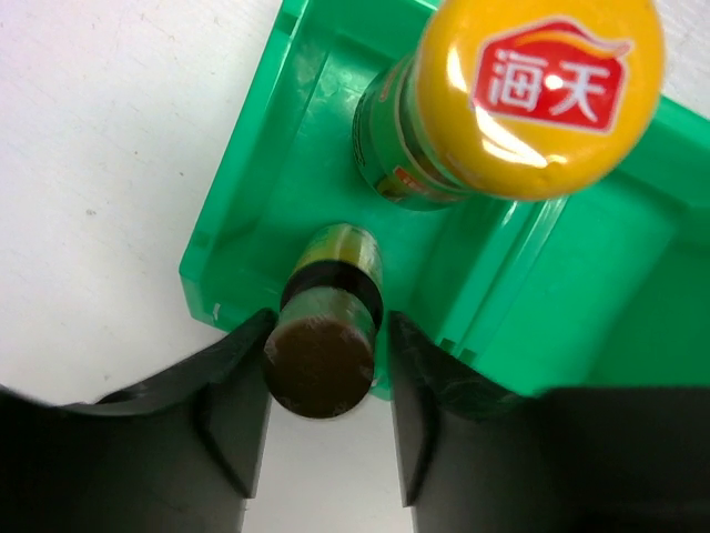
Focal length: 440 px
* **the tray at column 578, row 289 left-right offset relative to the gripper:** right 14 centimetres
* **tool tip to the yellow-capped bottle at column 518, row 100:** 10 centimetres
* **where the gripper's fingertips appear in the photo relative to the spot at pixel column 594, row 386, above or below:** above
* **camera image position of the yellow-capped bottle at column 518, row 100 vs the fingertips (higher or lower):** higher
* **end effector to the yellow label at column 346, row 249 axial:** 4 centimetres
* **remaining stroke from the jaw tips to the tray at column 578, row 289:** 7 centimetres
